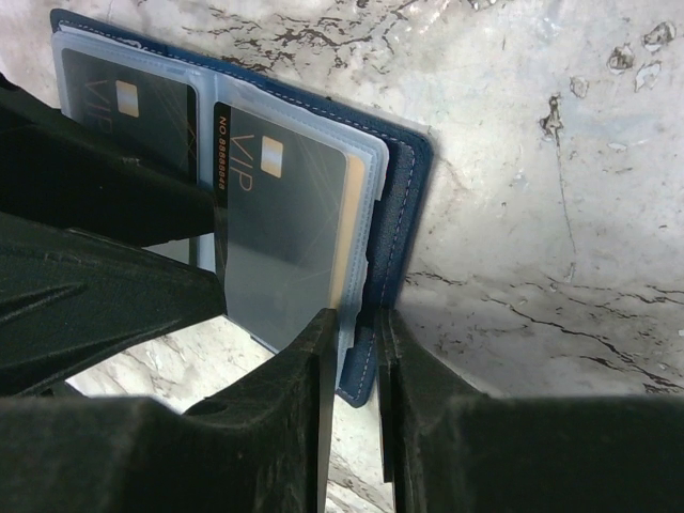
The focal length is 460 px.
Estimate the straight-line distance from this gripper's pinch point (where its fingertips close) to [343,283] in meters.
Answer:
0.012

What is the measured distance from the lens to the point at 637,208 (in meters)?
0.096

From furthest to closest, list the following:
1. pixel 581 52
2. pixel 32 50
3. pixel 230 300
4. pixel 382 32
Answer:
1. pixel 32 50
2. pixel 230 300
3. pixel 382 32
4. pixel 581 52

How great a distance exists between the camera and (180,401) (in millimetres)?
271

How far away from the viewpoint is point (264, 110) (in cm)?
14.3

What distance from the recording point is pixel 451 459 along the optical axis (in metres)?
0.036

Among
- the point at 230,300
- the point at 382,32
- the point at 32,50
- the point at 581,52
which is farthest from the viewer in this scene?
the point at 32,50

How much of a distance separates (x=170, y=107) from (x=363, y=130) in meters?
0.073

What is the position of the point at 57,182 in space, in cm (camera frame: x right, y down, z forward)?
(-9.2, -2.4, 15.8)

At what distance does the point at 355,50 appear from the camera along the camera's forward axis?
0.124 m

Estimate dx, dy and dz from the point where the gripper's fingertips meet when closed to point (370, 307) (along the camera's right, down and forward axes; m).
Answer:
(0.004, -0.003, 0.002)

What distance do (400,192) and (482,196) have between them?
0.076ft

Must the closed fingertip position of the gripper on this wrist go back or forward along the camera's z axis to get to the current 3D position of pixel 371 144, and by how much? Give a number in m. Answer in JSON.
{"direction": "back", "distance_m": 0.024}

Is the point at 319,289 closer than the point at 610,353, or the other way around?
the point at 610,353

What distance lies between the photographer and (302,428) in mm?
83

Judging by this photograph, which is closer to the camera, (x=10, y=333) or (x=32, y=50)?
(x=10, y=333)

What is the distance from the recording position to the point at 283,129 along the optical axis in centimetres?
14.1

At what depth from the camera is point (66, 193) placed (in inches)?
6.34

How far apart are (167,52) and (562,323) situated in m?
0.156

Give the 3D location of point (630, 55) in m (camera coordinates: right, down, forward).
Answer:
(0.058, -0.040, 0.088)

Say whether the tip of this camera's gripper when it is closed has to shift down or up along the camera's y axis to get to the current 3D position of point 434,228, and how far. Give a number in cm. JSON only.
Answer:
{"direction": "up", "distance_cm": 2.7}

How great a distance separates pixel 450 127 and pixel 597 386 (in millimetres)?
78

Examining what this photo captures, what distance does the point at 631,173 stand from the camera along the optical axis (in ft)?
0.311

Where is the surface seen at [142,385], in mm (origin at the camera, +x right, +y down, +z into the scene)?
(-122, 79, 294)

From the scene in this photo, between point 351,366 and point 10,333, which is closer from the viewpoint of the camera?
point 10,333

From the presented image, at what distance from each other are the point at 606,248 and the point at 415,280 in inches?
2.15

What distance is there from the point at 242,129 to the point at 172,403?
0.192 meters
